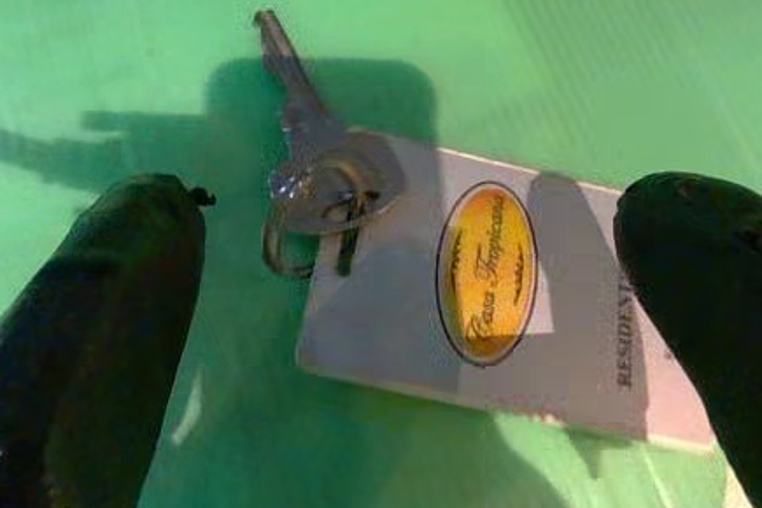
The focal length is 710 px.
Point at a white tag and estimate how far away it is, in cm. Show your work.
Location: (512, 295)
Opposite edges: (503, 408), (551, 174)
Span in the image = √((551 − 503)² + (408 − 174)²) = 239 px
Physical span ≈ 4.5 cm
Depth = focal length × physical span / span in the image = 710 × 4.5 / 239 = 13.4 cm
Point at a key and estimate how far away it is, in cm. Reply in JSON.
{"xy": [305, 127], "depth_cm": 13.4}
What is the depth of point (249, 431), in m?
0.12
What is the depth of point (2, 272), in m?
0.12
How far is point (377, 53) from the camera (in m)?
0.14
